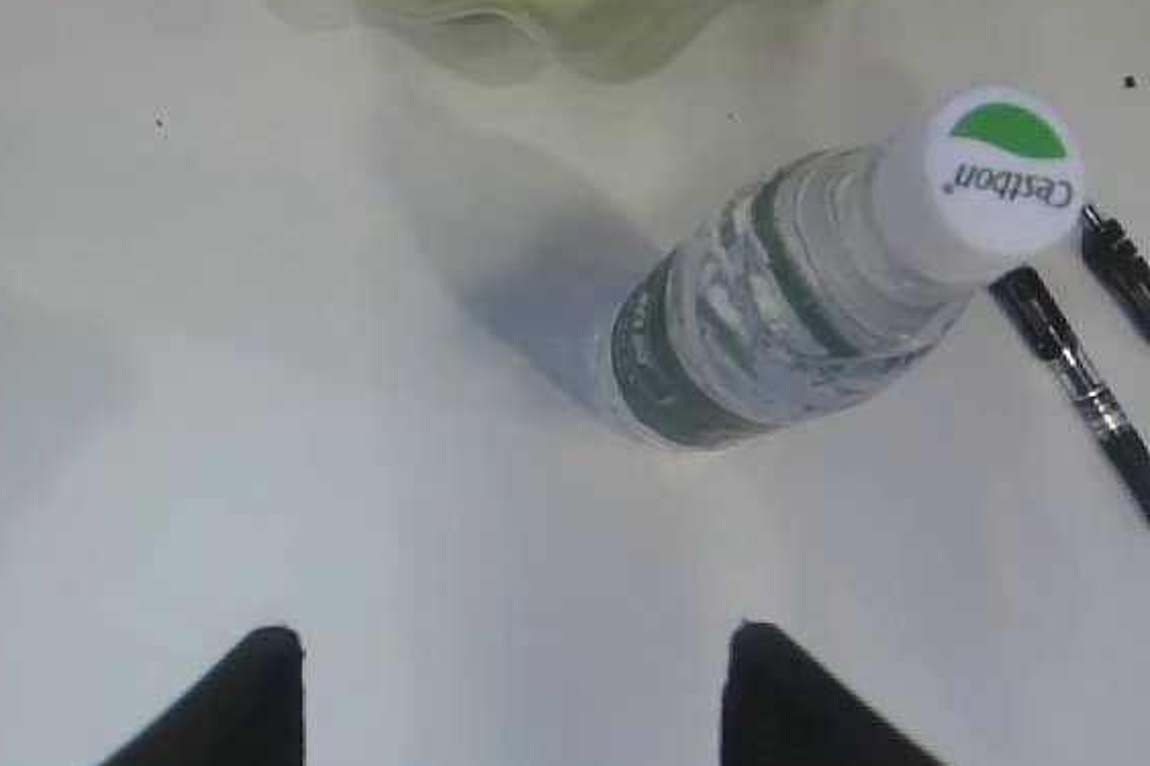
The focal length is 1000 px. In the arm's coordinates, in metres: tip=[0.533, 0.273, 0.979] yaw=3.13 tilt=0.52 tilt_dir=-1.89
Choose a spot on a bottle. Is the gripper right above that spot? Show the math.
Bottle: pixel (844, 262)
Spot straight below the gripper: (396, 612)
Offset right in the picture: about 0.073 m
Offset up in the picture: about 0.074 m
Picture right, in the arm's axes = (cos(yaw), sin(yaw)) = (cos(3.13), sin(3.13)) = (-1.000, 0.012)
Picture up, in the arm's axes = (-sin(yaw), cos(yaw)) = (-0.012, -1.000)
Move = offset right * picture right + offset up * picture up = 0.073 * (-1.000, 0.012) + 0.074 * (-0.012, -1.000) = (-0.074, -0.073) m
New position = tip + move = (0.533, 0.273) + (-0.074, -0.073) = (0.459, 0.200) m
Length of the move = sqrt((-0.074)^2 + (-0.073)^2) = 0.104 m
Lined up (within 0.02 m)? 0.104 >= 0.02, so no
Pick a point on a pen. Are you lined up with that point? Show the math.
Pen: pixel (1024, 297)
Spot straight below the gripper: (396, 612)
Offset right in the picture: about 0.218 m
Offset up in the picture: about 0.111 m
Picture right, in the arm's axes = (cos(yaw), sin(yaw)) = (cos(3.13), sin(3.13)) = (-1.000, 0.012)
Picture up, in the arm's axes = (-sin(yaw), cos(yaw)) = (-0.012, -1.000)
Move = offset right * picture right + offset up * picture up = 0.218 * (-1.000, 0.012) + 0.111 * (-0.012, -1.000) = (-0.219, -0.108) m
New position = tip + move = (0.533, 0.273) + (-0.219, -0.108) = (0.314, 0.165) m
Length of the move = sqrt((-0.219)^2 + (-0.108)^2) = 0.244 m
Lined up (within 0.02 m)? 0.244 >= 0.02, so no
